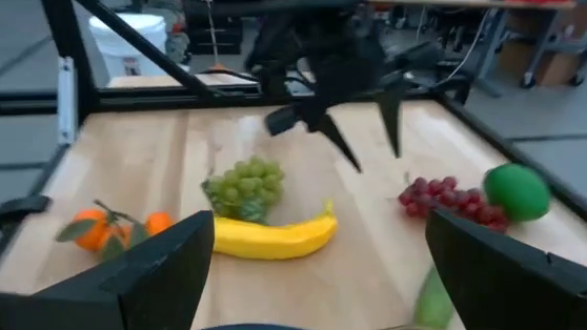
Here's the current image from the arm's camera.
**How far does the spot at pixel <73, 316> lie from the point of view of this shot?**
47 mm

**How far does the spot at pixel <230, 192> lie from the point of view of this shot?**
398 mm

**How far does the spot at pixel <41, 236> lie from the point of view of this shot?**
388 mm

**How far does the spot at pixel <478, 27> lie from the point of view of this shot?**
3034 mm

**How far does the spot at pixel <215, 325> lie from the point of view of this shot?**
317 mm

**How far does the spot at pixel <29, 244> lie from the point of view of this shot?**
379 mm

